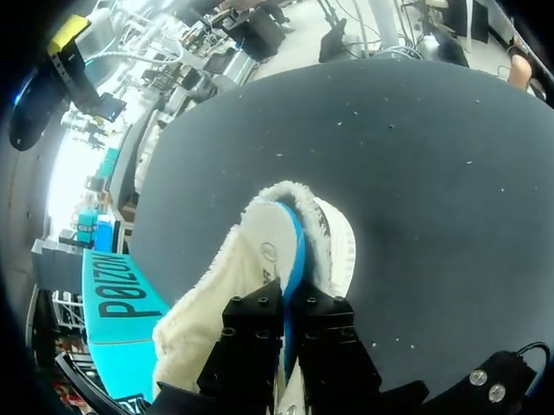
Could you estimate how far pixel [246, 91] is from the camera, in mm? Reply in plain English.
Pixel [246, 91] appears at a camera distance of 259 mm.
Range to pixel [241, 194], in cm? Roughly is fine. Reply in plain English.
Seen from the camera, pixel [241, 194] lies at a depth of 20 cm.
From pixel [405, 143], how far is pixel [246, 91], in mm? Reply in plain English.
The real-world distance between pixel [405, 143] and pixel [246, 91] is approximately 243 mm.
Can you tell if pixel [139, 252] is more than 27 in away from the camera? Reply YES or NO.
NO.
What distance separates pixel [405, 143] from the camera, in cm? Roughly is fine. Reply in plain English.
From the lens, pixel [405, 143] is about 12 cm away.
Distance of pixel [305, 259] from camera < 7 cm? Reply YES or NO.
NO.
